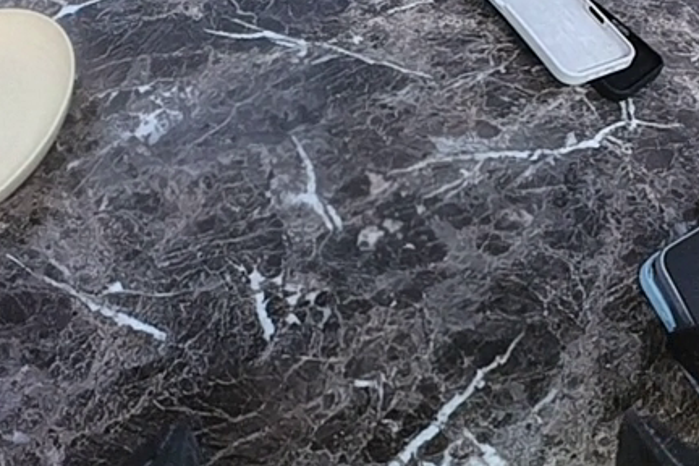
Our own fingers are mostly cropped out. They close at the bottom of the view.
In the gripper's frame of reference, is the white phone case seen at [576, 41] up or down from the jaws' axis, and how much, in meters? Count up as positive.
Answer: +0.011
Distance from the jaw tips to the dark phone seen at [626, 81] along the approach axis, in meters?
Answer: 0.322
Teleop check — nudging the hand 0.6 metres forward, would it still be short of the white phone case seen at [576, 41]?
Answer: no
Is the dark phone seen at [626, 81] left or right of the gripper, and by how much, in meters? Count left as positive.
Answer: -0.170
